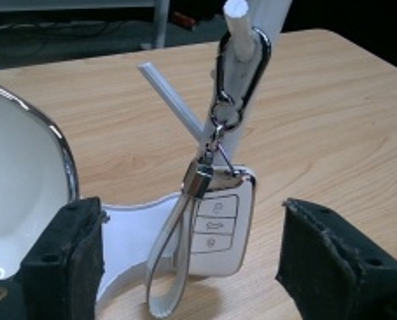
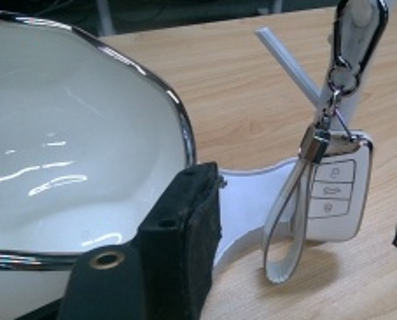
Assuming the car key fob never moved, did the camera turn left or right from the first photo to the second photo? Left
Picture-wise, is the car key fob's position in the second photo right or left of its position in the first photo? Right
